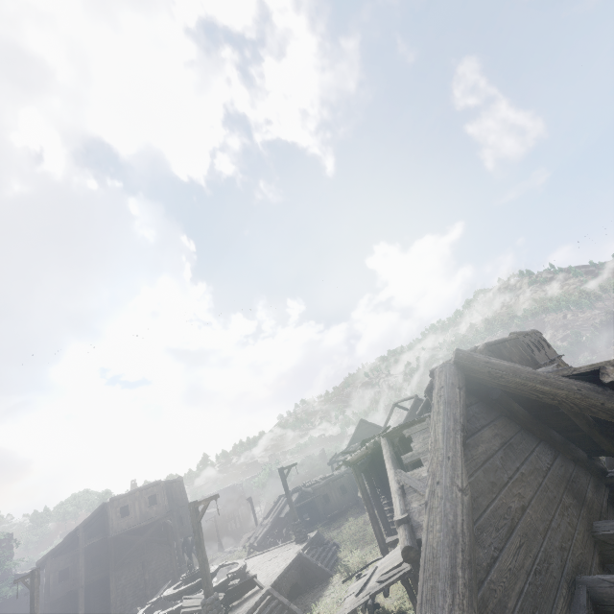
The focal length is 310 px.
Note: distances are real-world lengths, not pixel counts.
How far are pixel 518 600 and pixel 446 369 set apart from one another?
2.63 metres

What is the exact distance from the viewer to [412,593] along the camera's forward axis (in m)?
9.86

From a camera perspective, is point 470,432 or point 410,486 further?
point 410,486

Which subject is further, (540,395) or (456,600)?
(540,395)

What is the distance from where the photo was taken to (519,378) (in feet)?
15.1

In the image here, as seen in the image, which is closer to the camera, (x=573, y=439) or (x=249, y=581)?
(x=573, y=439)

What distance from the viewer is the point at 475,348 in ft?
79.0

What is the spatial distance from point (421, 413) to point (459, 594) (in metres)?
32.3

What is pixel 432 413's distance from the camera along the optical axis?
4.30 m

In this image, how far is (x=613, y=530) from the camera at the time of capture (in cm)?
475

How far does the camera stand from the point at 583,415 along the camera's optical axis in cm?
515

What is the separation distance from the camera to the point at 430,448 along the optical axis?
12.5 feet

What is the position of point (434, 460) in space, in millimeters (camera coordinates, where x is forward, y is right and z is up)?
(3592, 1487, -1790)

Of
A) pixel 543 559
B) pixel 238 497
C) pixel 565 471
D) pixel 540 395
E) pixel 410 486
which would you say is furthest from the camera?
pixel 238 497

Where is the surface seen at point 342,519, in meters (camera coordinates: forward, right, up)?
(29.58, 3.37, -20.47)

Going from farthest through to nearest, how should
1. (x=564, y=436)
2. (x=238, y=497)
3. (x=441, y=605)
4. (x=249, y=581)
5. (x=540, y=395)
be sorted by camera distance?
(x=238, y=497) > (x=249, y=581) > (x=564, y=436) > (x=540, y=395) > (x=441, y=605)

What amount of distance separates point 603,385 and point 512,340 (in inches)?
908

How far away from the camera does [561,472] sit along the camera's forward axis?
5551mm

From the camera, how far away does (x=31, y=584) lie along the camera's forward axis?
15.5 metres

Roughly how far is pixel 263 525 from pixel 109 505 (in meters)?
16.7

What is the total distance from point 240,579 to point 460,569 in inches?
793

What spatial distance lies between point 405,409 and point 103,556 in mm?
38192

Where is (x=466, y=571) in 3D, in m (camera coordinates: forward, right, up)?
(2.62, 1.36, -2.25)
